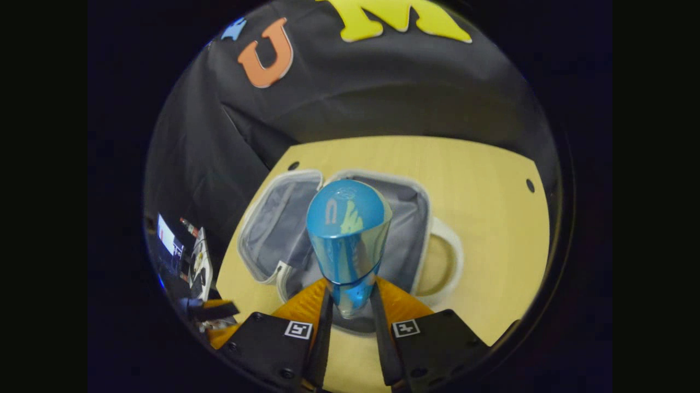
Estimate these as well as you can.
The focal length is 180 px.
1. How long would a straight line from the surface at x=405, y=187 to the surface at x=314, y=79 be, in centimeters?
around 51.2 cm
2. Which is farther away in this picture, the surface at x=405, y=187 or the surface at x=280, y=137?
the surface at x=280, y=137
3. Less than 30 cm between the lens and the surface at x=314, y=79? Reply YES or NO.
NO
4. Is the surface at x=305, y=123 at less than 74 cm from the camera? Reply YES or NO.
YES
5. Need depth of the surface at x=316, y=333 from the camera. (Unit: centimeters)
around 7.3 cm
6. Where along the depth axis is the surface at x=327, y=210, counting from the camera, in centimeters?
around 7.4 cm
7. For this image, determine the depth of the surface at x=276, y=193. (Unit: centimeters)
around 47.7 cm
8. What distance is there between the surface at x=280, y=137 and the surface at x=316, y=333, in centimeters?
around 73.0 cm
